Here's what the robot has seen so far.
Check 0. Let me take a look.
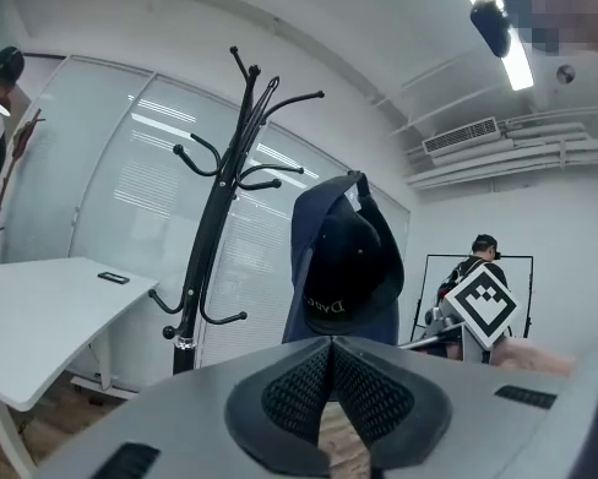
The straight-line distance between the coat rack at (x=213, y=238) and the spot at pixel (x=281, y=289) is 1.12 m.
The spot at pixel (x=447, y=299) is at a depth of 0.14 m.
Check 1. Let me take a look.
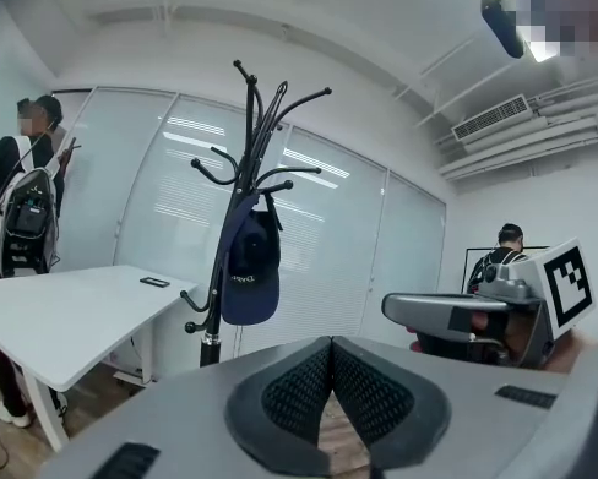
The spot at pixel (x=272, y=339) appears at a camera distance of 1.34 m.
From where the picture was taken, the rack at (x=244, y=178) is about 0.40 m away.
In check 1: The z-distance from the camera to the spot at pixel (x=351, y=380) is 0.08 m.
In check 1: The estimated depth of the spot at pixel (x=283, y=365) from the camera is 0.07 m.
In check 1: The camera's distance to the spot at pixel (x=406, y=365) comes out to 0.06 m.
